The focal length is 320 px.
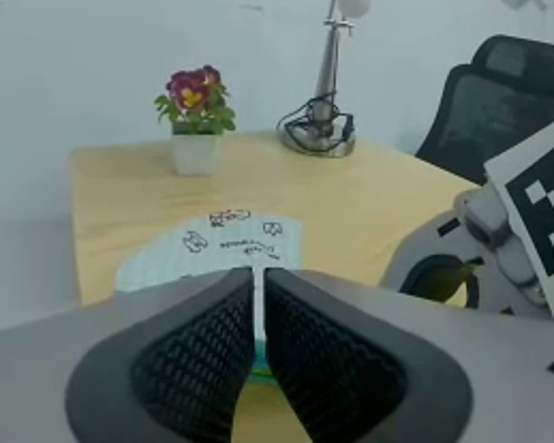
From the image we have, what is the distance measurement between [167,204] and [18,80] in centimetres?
42.9

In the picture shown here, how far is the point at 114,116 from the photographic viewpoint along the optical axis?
2.086 feet

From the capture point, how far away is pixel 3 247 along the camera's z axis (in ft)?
2.098

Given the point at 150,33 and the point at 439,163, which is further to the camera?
the point at 439,163

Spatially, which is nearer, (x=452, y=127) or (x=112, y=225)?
(x=112, y=225)

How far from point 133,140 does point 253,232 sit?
0.546 m

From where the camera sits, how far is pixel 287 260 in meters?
0.270

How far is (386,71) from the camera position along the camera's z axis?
3.713ft

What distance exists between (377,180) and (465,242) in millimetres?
357

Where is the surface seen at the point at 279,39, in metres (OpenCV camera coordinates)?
(0.010, -0.487, 0.776)

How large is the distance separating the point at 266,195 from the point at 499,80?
0.954 m

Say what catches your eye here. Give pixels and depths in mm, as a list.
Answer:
- pouch (212,245): 259 mm

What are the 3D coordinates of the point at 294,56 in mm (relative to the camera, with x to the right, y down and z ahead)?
(54, -467, 839)

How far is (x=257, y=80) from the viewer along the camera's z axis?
0.813m

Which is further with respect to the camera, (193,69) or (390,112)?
(390,112)

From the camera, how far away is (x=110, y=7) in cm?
49.2

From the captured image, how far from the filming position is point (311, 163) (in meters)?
0.575

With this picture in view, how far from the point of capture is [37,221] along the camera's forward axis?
660 millimetres
